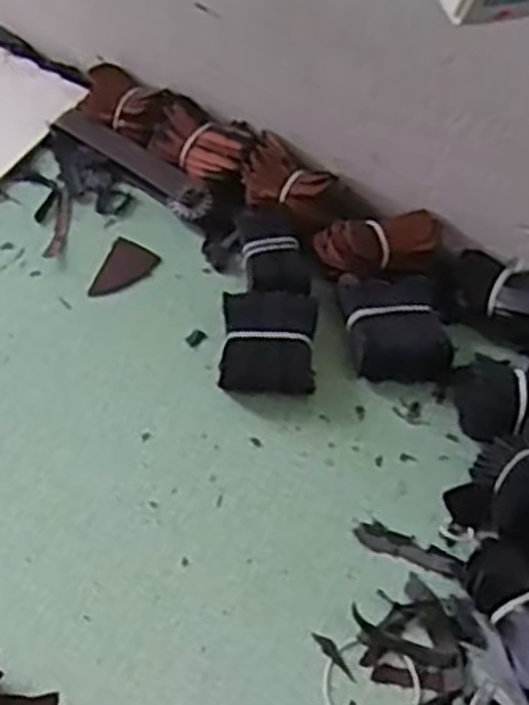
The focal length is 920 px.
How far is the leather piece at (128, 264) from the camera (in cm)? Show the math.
Opposite edges: (125, 238), (93, 297)
Real span ≈ 4.9 cm
Apparent span = sqrt((125 - 93)^2 + (297 - 238)^2) = 67 px
Depth = focal length * real span / apparent span = 920 * 4.9 / 67 = 67.3 cm
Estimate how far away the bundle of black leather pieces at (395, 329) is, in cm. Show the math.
Opposite edges: (347, 339), (451, 339)
Real span ≈ 6.8 cm
Apparent span = 451 - 347 = 104 px
Depth = focal length * real span / apparent span = 920 * 6.8 / 104 = 60.2 cm
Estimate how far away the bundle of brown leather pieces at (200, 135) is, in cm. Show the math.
Opposite edges: (156, 127), (242, 171)
Real span ≈ 7.2 cm
Apparent span = sqrt((242 - 156)^2 + (171 - 127)^2) = 97 px
Depth = focal length * real span / apparent span = 920 * 7.2 / 97 = 68.3 cm
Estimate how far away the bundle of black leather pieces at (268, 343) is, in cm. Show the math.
Opposite edges: (268, 291), (268, 393)
Real span ≈ 6.7 cm
Apparent span = 393 - 291 = 102 px
Depth = focal length * real span / apparent span = 920 * 6.7 / 102 = 60.4 cm
